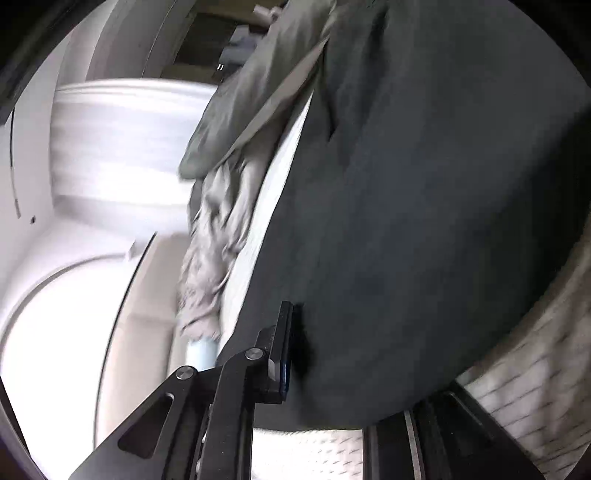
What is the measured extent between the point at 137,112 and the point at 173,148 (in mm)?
506

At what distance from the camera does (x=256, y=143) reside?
678 mm

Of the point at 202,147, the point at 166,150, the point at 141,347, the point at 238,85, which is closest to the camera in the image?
the point at 238,85

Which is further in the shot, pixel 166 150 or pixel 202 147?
pixel 166 150

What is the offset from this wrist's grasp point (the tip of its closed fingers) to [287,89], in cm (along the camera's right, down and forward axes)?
(-4.0, -44.8, 34.1)

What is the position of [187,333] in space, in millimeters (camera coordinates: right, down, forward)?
(-584, 416, 985)

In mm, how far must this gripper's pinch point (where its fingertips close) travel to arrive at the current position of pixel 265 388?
63

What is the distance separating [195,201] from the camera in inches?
45.31

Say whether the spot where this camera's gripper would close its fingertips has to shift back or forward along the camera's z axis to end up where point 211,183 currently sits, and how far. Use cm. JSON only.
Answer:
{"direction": "forward", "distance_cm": 64.1}

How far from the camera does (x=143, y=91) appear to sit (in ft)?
3.809

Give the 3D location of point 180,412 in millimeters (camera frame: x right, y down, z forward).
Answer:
(-38, 50, 49)

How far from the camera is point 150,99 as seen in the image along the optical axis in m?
1.221

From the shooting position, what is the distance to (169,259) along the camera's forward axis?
1.755 m

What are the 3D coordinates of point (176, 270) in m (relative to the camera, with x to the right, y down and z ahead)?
(-1.066, 0.163, 1.693)

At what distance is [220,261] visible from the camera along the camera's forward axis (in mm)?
925

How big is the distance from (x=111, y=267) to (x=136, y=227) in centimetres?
50.4

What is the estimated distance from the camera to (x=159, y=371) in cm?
105.0

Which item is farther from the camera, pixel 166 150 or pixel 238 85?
pixel 166 150

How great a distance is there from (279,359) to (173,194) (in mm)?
2179

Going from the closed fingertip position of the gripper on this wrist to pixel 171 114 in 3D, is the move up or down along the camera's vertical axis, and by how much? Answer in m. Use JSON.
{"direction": "up", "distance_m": 1.158}

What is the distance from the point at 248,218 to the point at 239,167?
0.604 ft

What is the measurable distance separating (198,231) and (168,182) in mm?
1261

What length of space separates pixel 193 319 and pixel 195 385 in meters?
1.117

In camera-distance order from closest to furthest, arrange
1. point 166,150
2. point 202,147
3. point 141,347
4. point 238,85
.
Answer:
point 238,85
point 202,147
point 141,347
point 166,150

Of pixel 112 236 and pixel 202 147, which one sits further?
pixel 112 236

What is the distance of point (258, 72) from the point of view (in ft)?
1.269

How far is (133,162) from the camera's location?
1511 millimetres
